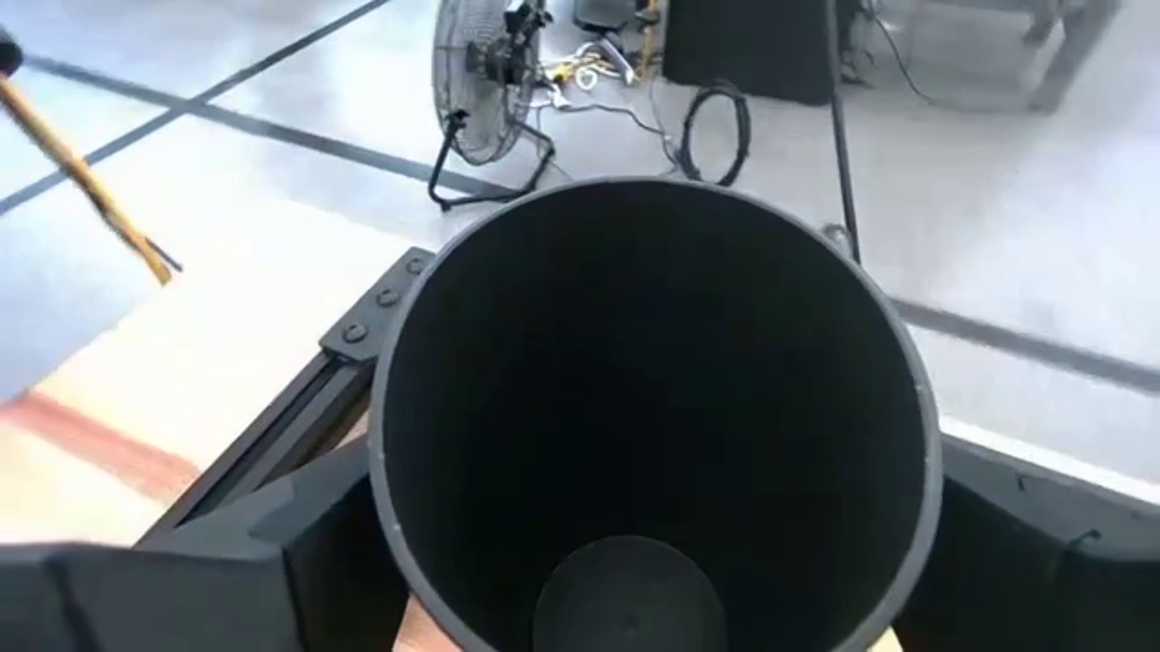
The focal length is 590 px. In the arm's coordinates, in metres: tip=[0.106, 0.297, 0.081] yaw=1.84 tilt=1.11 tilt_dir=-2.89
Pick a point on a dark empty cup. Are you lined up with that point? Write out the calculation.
Dark empty cup: pixel (655, 408)
Spot straight below the gripper: (613, 580)
Offset right in the image ≈ 0.006 m
Offset up in the image ≈ 0.019 m
Image right, in the arm's axes = (cos(yaw), sin(yaw)) = (cos(1.84), sin(1.84)) = (-0.266, 0.964)
Image up, in the arm's axes = (-sin(yaw), cos(yaw)) = (-0.964, -0.266)
Move = offset right × image right + offset up × image up = 0.006 × (-0.266, 0.964) + 0.019 × (-0.964, -0.266) = (-0.020, 0.001) m
New position = tip + move = (0.106, 0.297) + (-0.020, 0.001) = (0.086, 0.298) m
Distance to move = √((-0.020)² + 0.001²) = 0.02002 m
Lined up (within 0.02 m)? 0.02002 ≥ 0.02, so no
